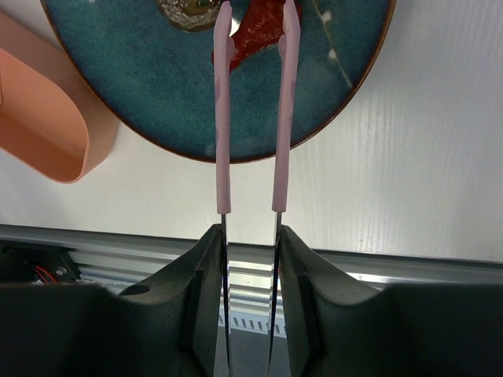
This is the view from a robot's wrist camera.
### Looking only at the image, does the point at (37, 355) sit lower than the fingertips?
yes

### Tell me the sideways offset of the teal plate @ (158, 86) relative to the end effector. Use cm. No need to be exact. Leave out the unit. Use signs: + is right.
-7

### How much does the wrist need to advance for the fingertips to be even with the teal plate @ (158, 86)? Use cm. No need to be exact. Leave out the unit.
12

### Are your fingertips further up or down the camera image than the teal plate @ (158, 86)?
down

